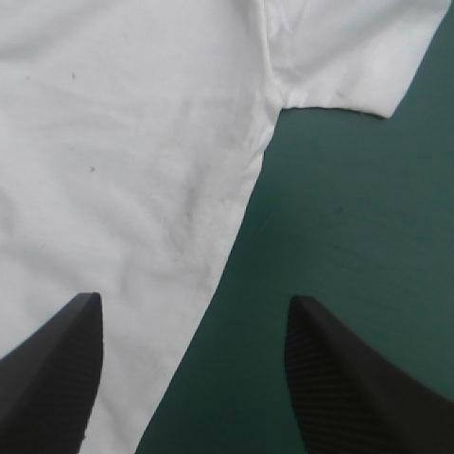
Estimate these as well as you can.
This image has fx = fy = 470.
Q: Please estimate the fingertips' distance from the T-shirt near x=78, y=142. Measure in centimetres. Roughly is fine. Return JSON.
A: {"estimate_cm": 16}
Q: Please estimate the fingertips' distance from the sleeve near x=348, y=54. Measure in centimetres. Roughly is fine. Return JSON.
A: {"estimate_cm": 19}
